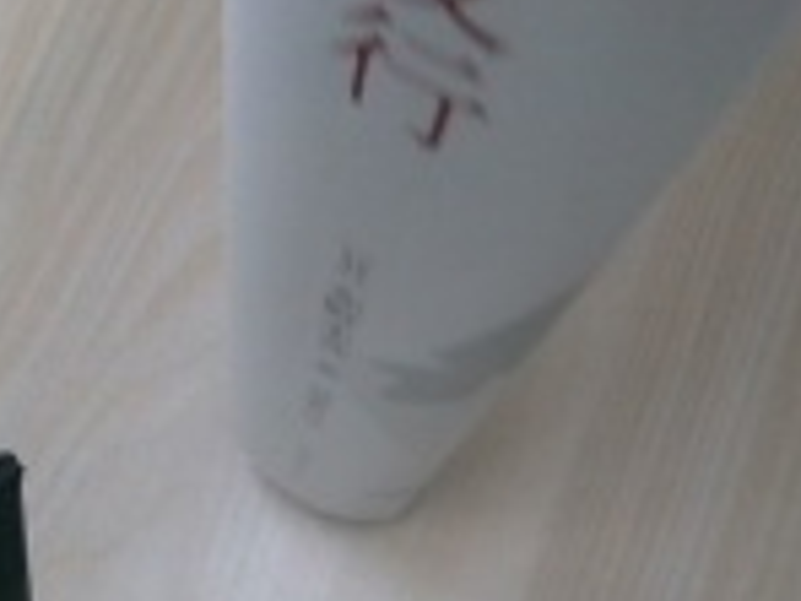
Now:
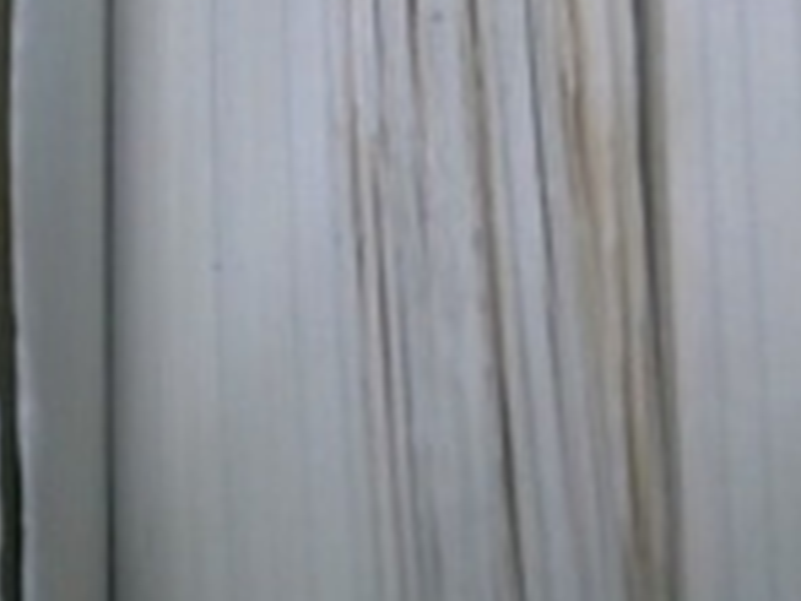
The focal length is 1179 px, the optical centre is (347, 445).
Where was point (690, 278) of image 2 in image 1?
out of view
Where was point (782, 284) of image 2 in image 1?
out of view
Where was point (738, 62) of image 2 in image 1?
out of view
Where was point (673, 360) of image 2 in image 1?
out of view
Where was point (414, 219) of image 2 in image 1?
out of view
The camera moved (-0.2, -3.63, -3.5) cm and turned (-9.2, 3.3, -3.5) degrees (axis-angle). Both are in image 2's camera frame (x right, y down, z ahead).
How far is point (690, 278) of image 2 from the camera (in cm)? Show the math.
Same point in image 1: out of view, so can't triangulate
Depth by eye ≈ 6.6 cm
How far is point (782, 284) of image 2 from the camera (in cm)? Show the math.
Same point in image 1: out of view, so can't triangulate
Depth by eye ≈ 6.6 cm
